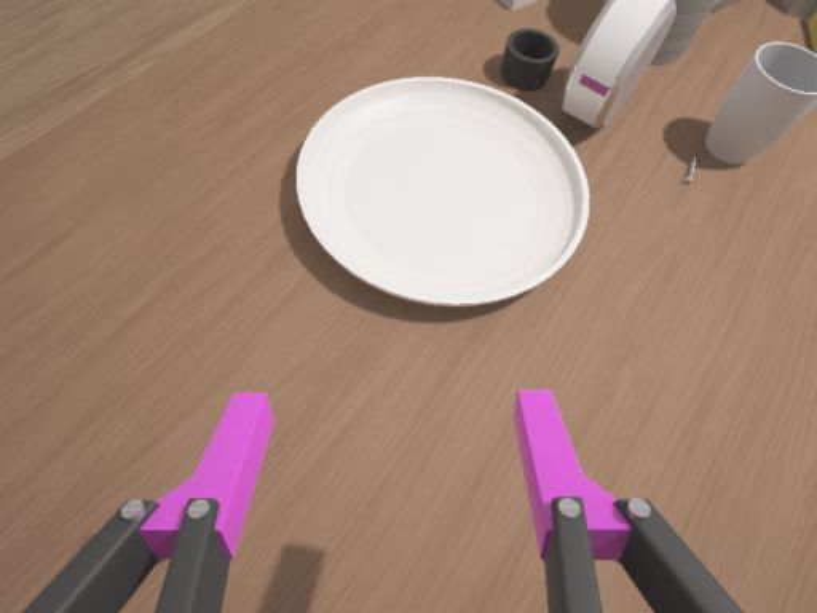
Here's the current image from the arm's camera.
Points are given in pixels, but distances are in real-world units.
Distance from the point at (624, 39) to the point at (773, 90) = 9.8 cm
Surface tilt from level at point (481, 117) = 22°
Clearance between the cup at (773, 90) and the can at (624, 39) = 5.5 cm
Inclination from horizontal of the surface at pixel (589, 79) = 80°
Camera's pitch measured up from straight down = 29°
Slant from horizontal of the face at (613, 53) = 55°
